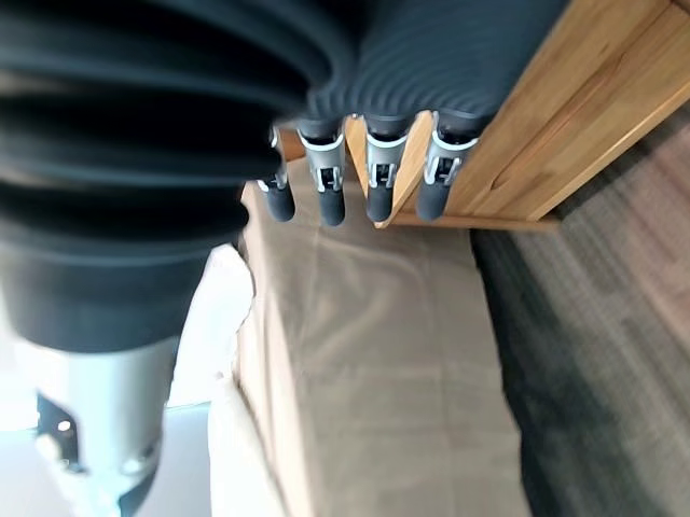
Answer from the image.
[INFO] the point at (258, 381) depth (from camera): 0.58 m
[INFO] Euclidean distance the point at (631, 172) to the point at (501, 423): 0.46 m
[INFO] the point at (334, 418) to the point at (654, 372) straight line: 0.49 m
[INFO] the point at (547, 322) depth: 0.66 m
[INFO] estimated 3D distance, the point at (311, 362) to the point at (258, 381): 0.14 m
[INFO] the point at (501, 423) distance from viewpoint: 0.52 m
